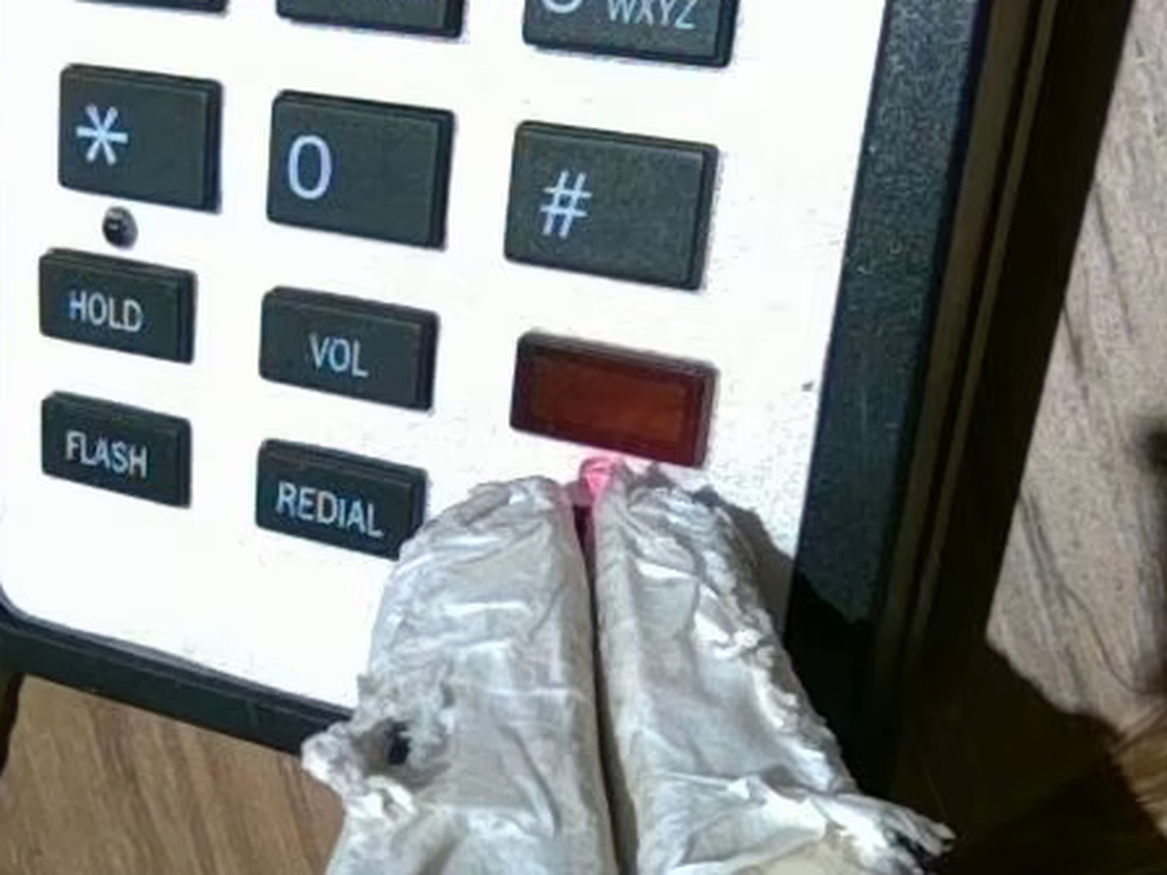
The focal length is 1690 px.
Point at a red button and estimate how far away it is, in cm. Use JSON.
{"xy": [614, 395], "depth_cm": 12.5}
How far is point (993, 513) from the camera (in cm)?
15.1
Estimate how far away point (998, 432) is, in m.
0.149
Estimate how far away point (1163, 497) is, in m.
0.144
